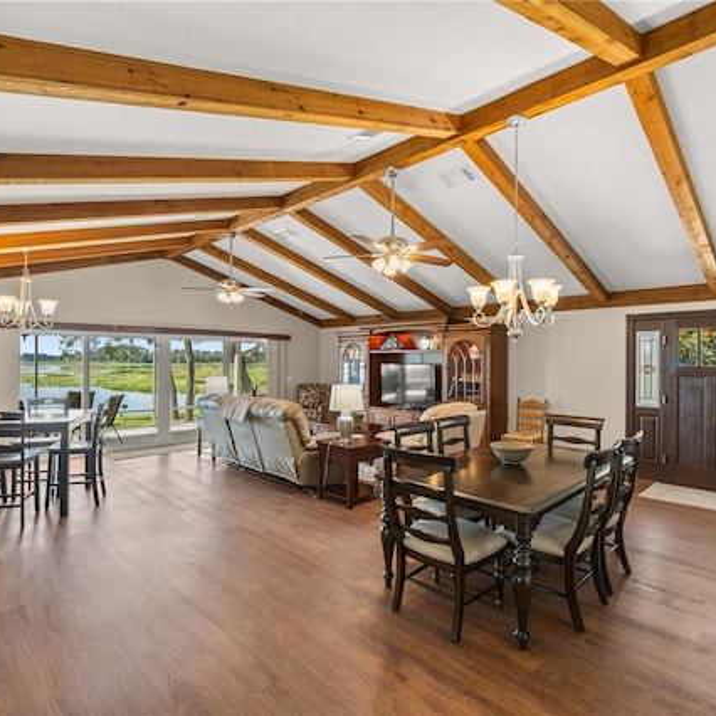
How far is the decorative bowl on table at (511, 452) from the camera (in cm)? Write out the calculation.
Endpoints: (489, 446), (533, 448)
Actual span ≈ 29.9 cm
Span in pixels = sqrt((533 - 489)^2 + (448 - 446)^2) = 44 px
Focal length ≈ 500 px
Distance from the camera = focal length * actual span / span in pixels = 500 * 29.9 / 44 = 339.8 cm
